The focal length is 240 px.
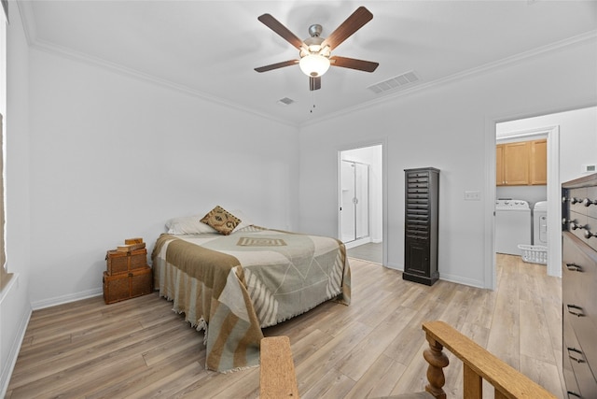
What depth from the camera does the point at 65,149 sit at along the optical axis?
2582 millimetres

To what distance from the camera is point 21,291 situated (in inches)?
78.8

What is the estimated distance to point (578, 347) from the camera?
104cm

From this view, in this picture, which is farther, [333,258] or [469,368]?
[333,258]

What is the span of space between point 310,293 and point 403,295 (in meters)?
1.19

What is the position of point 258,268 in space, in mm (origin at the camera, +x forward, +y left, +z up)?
(1917, 317, -552)

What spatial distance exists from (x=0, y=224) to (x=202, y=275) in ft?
3.76

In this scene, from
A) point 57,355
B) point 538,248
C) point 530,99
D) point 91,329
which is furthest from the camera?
point 538,248

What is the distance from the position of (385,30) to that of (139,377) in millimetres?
3365

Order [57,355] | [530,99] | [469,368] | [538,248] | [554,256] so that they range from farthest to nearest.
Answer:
1. [538,248]
2. [554,256]
3. [530,99]
4. [57,355]
5. [469,368]

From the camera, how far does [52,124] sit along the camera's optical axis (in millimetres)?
2508

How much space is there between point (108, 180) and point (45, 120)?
79 centimetres

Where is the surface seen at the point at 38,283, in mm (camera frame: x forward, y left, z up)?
(2424, 2628, -849)

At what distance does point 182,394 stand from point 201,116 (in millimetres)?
3404

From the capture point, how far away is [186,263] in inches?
86.0

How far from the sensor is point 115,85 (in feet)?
9.48

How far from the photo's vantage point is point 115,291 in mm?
2547

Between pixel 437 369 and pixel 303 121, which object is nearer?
pixel 437 369

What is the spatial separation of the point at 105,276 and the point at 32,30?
7.97 ft

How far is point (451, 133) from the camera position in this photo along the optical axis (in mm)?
3197

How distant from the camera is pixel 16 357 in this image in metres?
1.65

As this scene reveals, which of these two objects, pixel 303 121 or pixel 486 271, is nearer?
pixel 486 271

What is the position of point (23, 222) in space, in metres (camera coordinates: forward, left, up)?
(2.10, 2.40, -0.20)
